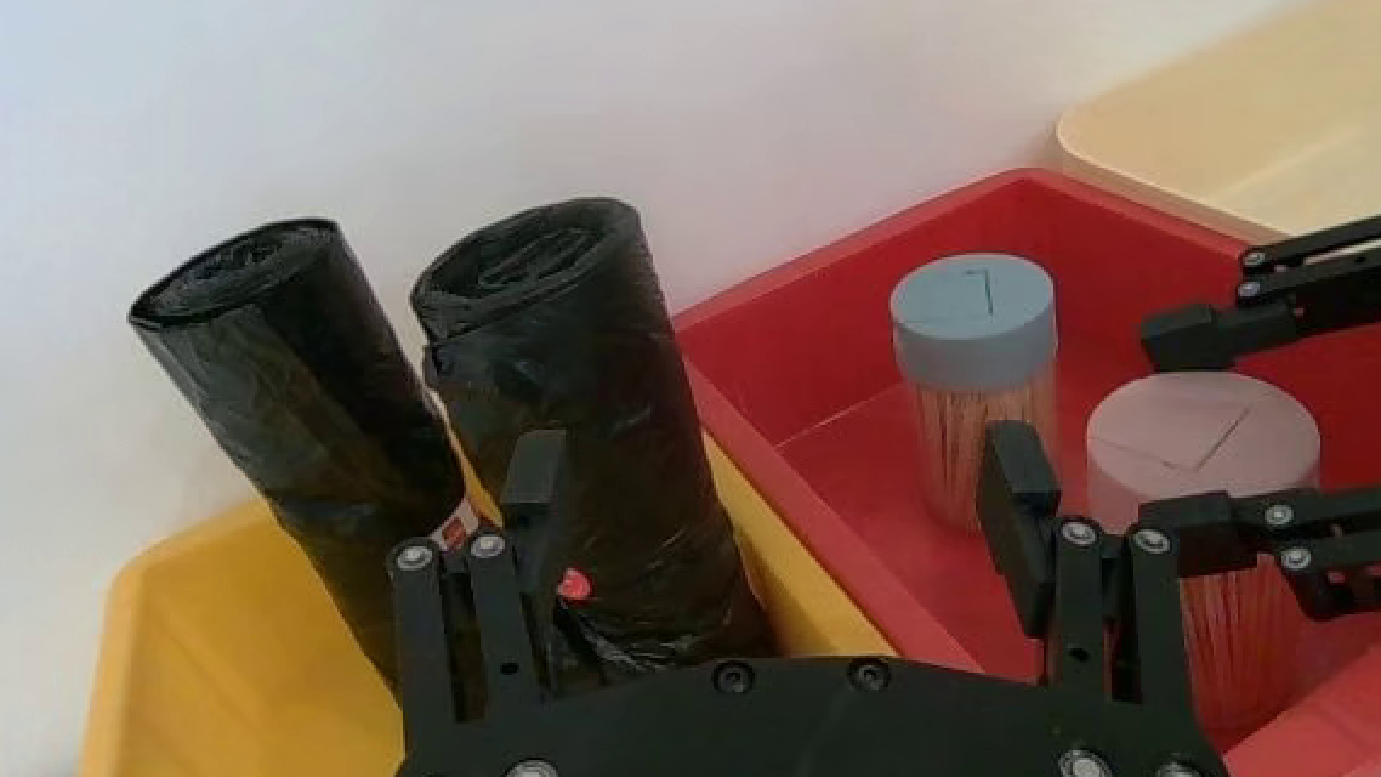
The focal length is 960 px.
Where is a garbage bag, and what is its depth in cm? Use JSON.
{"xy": [544, 319], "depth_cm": 18.2}
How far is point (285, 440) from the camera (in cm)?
21.9
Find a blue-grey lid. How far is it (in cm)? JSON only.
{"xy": [972, 314], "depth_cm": 29.8}
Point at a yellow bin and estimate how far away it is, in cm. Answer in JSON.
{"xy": [243, 749], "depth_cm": 30.1}
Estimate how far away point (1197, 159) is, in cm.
46.9
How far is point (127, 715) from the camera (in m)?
0.246
